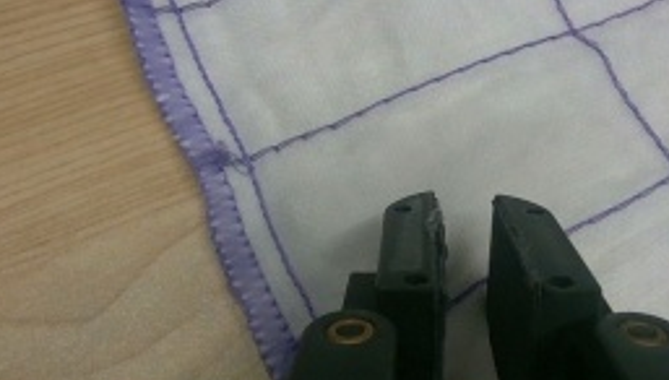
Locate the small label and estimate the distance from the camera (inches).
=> I can't find the small label in this picture.
